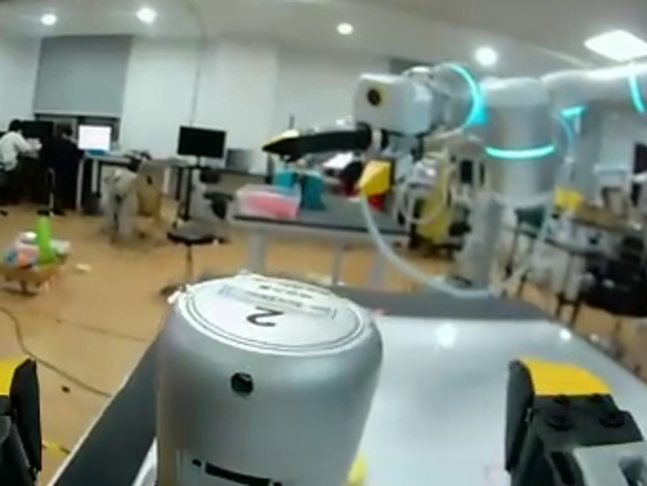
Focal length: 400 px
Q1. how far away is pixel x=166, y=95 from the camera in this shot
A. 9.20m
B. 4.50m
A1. B

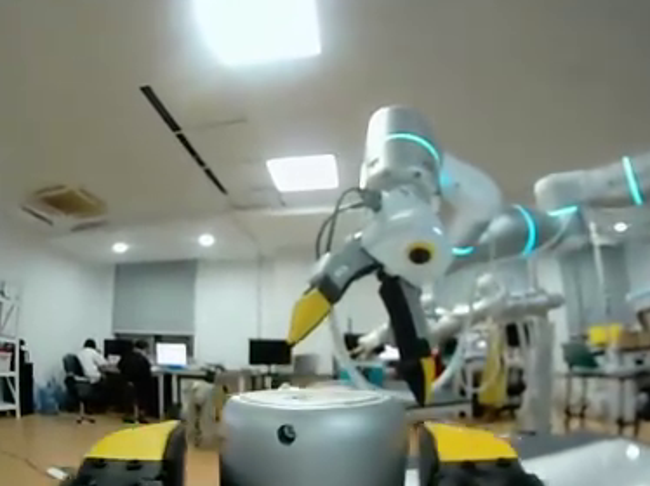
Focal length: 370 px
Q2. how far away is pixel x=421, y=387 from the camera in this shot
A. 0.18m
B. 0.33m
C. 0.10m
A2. B

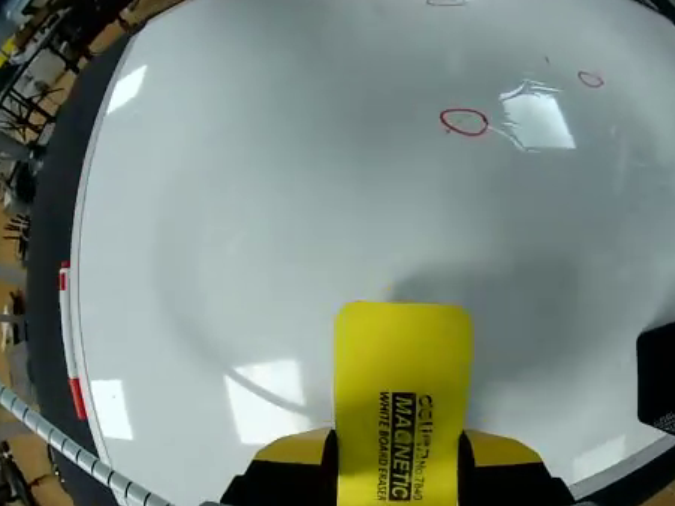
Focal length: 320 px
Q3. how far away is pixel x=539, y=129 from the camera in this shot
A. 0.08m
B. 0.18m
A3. B

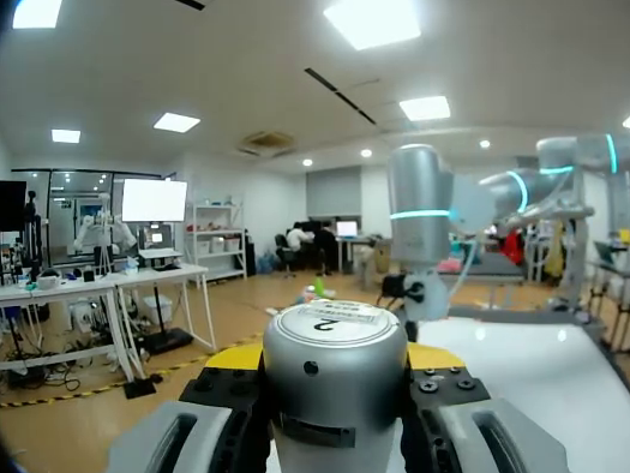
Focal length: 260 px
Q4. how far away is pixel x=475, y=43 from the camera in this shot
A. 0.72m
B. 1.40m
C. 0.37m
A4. B

